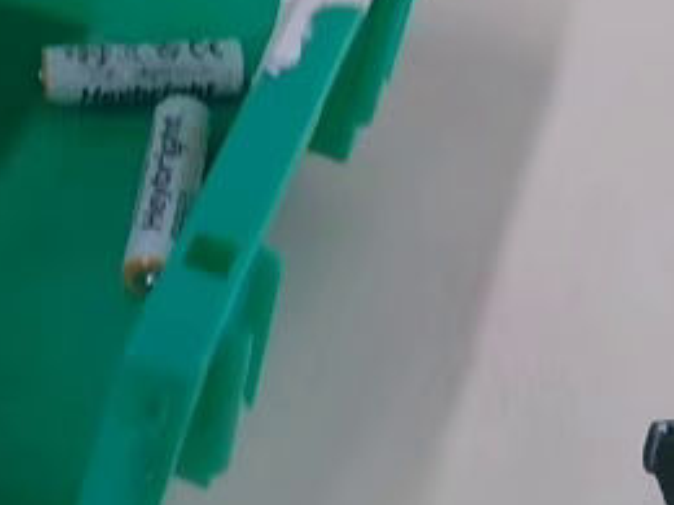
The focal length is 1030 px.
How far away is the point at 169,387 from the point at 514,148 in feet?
0.578

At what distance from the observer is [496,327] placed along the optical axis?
0.254 metres

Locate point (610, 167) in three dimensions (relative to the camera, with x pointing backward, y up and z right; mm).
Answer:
(-295, 22, 71)

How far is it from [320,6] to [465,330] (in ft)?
0.306

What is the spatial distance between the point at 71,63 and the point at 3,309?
0.066m

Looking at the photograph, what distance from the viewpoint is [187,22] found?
269 mm

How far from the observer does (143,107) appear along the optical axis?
26.7 centimetres

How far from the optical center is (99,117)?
0.264 metres

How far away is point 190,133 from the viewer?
0.248 metres

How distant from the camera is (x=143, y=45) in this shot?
10.15 inches

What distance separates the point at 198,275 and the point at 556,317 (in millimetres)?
134

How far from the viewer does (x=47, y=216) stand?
24.2cm

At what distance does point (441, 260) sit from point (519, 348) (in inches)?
1.15

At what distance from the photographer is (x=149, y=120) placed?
265 millimetres

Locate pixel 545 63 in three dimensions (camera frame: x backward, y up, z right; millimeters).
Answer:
(-316, 53, 58)

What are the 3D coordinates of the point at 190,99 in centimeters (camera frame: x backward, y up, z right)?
(-25.4, 3.7, -3.6)

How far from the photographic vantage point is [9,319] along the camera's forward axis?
0.219 meters
